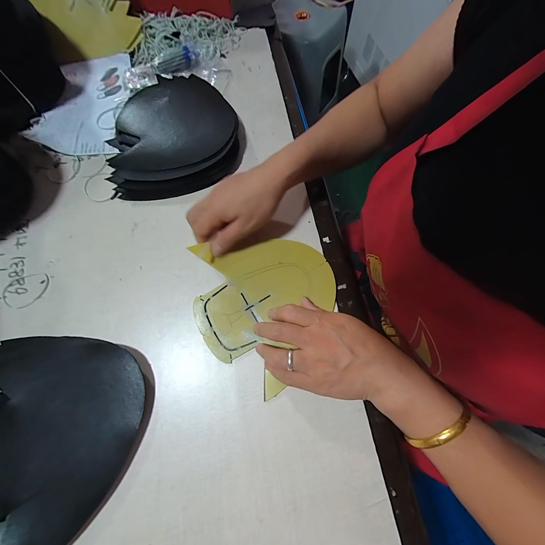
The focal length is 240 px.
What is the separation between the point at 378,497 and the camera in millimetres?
238

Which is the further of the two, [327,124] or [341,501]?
[327,124]

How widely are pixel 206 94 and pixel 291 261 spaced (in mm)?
321

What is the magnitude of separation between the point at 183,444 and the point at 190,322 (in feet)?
0.425

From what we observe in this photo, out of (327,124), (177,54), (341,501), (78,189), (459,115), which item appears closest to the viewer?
(459,115)

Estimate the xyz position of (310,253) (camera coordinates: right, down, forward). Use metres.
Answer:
(0.052, -0.025, 0.323)

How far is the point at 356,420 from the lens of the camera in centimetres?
26.0

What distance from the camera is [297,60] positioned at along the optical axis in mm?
904

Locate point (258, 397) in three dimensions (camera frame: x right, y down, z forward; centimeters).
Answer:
(-1.5, 14.2, 27.1)

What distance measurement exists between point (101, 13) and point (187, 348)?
0.561 m

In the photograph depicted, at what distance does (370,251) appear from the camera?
24.3cm

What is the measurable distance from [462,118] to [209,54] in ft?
1.523

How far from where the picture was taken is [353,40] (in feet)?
3.728

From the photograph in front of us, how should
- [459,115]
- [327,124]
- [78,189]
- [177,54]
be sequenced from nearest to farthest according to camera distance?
[459,115] → [327,124] → [78,189] → [177,54]

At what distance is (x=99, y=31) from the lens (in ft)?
1.384

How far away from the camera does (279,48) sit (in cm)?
46.4

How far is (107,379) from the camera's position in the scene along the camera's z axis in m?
0.274

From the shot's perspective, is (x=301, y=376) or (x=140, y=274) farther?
(x=140, y=274)

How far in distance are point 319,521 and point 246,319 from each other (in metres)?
0.211

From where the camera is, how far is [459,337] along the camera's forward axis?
0.164 m

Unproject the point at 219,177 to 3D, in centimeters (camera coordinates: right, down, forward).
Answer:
(-8.1, -14.5, 36.5)

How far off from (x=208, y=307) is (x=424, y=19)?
1.510m

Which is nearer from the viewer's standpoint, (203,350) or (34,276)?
(203,350)
